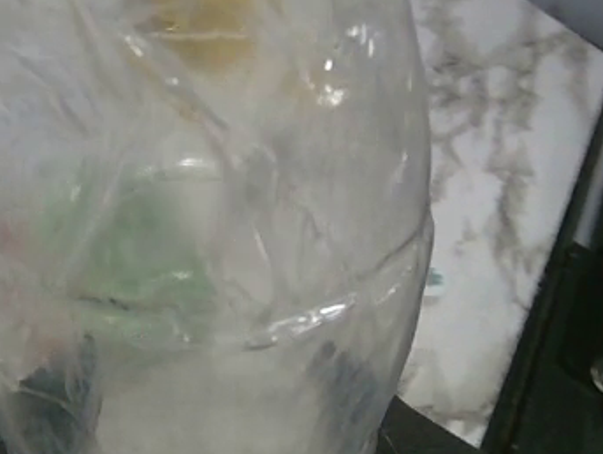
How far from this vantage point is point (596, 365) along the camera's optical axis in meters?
0.48

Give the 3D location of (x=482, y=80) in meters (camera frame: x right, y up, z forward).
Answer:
(0.149, 0.121, 0.597)

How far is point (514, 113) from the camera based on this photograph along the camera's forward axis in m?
0.59

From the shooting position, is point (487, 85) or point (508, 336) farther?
point (487, 85)

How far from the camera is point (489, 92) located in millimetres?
592

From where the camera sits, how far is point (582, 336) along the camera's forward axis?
0.49 meters

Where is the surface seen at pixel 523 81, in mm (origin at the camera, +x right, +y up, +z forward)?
(188, 123, 617)

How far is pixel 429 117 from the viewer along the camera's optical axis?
1.803 feet

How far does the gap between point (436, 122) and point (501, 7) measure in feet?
0.59

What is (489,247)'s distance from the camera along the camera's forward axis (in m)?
0.51

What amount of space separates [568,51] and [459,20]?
0.11 m

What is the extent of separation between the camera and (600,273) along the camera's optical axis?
523 millimetres

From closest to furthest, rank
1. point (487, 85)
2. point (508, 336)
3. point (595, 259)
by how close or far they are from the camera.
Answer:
point (508, 336), point (595, 259), point (487, 85)

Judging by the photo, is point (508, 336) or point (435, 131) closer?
point (508, 336)

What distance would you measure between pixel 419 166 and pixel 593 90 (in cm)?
23.3

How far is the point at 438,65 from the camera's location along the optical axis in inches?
23.07

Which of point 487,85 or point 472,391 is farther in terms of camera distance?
point 487,85

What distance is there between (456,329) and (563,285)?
0.10 meters

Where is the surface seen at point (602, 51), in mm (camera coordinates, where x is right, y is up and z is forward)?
(292, 170, 712)

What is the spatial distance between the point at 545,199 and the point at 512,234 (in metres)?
0.05

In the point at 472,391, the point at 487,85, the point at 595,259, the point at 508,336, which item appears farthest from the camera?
the point at 487,85

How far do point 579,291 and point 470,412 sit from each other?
14.1cm

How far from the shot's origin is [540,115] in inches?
23.69
